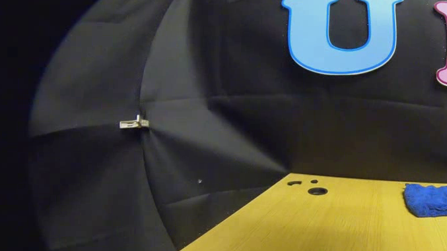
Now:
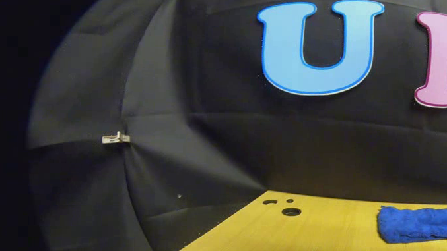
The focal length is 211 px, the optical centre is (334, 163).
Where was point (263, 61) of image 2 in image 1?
[289, 44]
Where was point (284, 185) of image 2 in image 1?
[308, 166]
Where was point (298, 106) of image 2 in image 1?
[324, 86]
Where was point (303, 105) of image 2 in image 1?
[329, 86]
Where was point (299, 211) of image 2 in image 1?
[325, 191]
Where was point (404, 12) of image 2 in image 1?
[422, 1]
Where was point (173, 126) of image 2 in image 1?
[193, 110]
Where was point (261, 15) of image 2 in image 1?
[285, 2]
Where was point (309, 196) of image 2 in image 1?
[333, 177]
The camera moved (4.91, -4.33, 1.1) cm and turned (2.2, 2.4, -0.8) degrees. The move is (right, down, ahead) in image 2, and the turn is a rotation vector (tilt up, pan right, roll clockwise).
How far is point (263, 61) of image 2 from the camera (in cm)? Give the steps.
Match in image 1: (289, 44)
Lens distortion: too large to triangulate
Estimated depth ≈ 47.8 cm
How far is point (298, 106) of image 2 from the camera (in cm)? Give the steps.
Match in image 1: (324, 86)
Lens distortion: too large to triangulate
Estimated depth ≈ 52.6 cm
